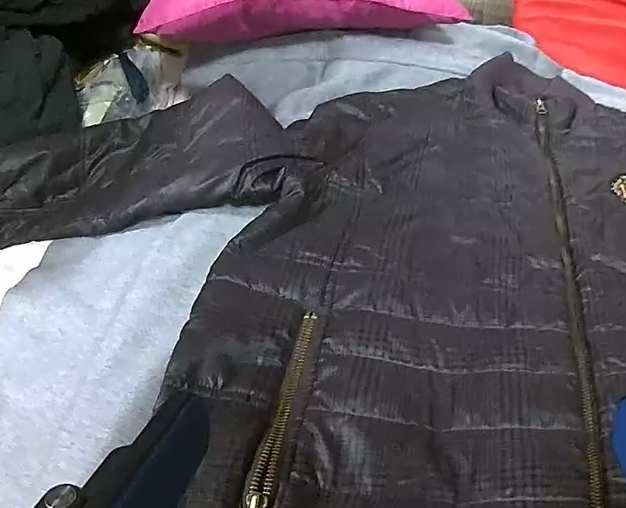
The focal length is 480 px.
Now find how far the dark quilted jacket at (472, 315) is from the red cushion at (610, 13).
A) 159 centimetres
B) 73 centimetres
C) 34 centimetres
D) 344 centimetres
B
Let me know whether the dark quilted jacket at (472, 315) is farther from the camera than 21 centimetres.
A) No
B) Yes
B
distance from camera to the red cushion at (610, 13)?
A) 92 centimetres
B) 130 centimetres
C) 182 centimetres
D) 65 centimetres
D
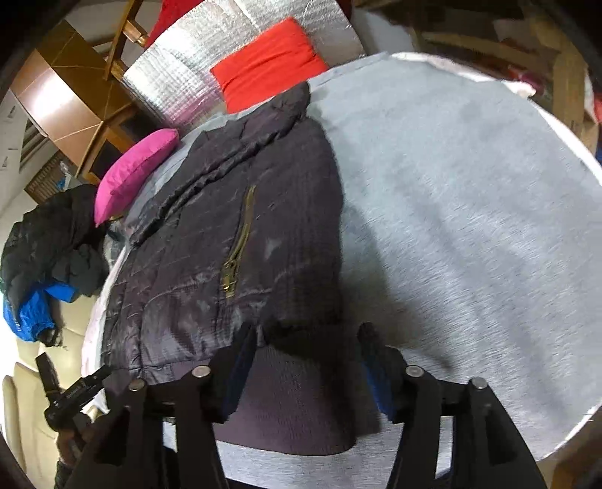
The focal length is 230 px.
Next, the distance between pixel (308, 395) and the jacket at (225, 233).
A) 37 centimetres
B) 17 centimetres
B
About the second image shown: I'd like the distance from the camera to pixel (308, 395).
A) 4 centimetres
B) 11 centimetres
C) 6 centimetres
B
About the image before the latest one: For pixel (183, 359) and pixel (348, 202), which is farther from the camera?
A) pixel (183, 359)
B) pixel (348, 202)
B
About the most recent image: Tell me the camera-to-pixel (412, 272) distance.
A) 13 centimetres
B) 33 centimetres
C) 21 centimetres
A
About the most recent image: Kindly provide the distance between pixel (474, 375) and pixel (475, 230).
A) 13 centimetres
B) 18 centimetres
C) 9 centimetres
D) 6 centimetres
C
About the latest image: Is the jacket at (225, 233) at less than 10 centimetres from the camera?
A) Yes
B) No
B
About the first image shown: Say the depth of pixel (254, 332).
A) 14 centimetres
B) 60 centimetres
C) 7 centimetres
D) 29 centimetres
D
